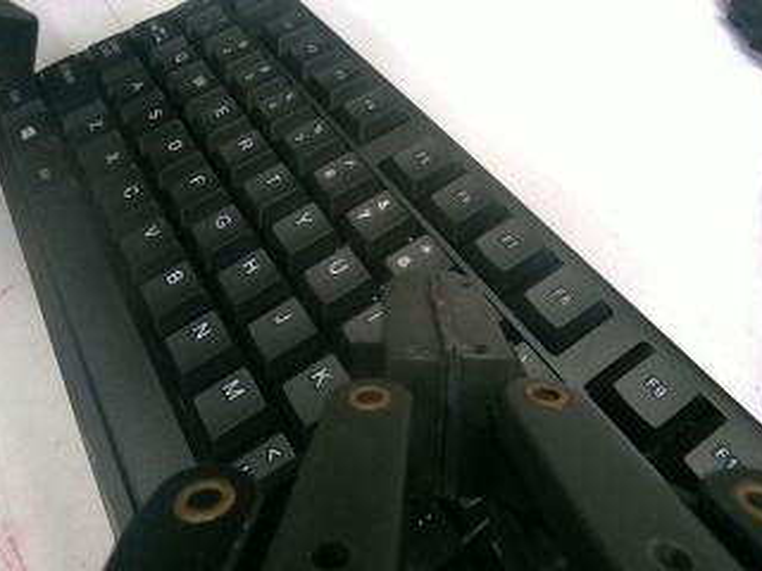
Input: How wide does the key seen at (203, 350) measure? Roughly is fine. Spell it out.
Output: Fourteen millimetres
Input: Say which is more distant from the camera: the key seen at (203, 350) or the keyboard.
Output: The keyboard
